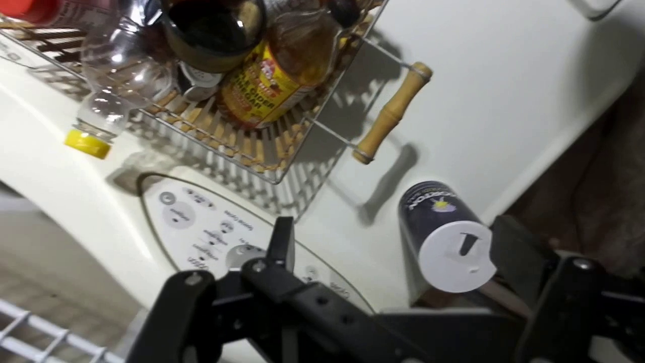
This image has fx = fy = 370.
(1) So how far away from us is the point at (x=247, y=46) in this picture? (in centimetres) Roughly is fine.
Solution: 32
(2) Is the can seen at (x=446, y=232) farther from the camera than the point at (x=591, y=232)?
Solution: no
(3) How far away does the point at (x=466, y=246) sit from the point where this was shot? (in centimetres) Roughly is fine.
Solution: 38
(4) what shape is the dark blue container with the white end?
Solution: a cylinder
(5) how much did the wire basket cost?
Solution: i can't tell what the basket cost from a photo.
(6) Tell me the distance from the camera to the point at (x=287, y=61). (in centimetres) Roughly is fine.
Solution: 33
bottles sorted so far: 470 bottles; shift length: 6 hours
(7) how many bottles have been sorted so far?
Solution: 470 bottles have been sorted so far.
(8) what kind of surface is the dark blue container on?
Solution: a smooth white surface
